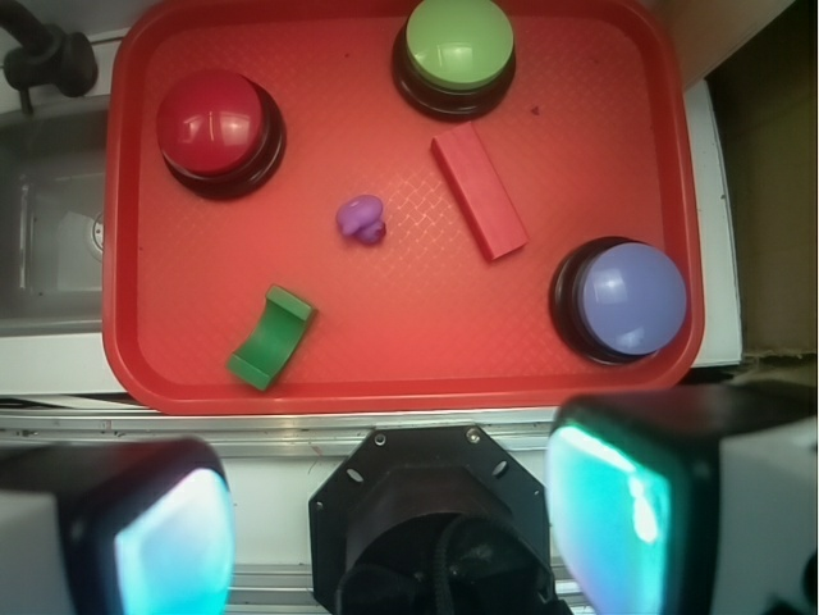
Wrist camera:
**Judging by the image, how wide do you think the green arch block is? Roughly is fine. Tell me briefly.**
Width-wise, the green arch block comes in at 0.03 m.

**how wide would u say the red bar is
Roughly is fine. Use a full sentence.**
The physical width of the red bar comes out to 0.03 m.

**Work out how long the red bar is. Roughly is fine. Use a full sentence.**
The actual length of the red bar is close to 0.09 m.

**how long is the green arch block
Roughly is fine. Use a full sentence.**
Based on the photo, the length of the green arch block is estimated at 0.06 m.

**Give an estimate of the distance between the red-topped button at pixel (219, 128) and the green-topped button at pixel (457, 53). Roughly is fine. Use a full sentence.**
distance from the red-topped button at pixel (219, 128) to the green-topped button at pixel (457, 53) is roughly 0.16 m

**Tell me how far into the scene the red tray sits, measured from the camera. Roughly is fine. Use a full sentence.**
The image puts the red tray at a depth of 0.29 m.

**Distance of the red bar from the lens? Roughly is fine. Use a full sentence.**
In this image, the depth of the red bar is roughly 0.28 m.

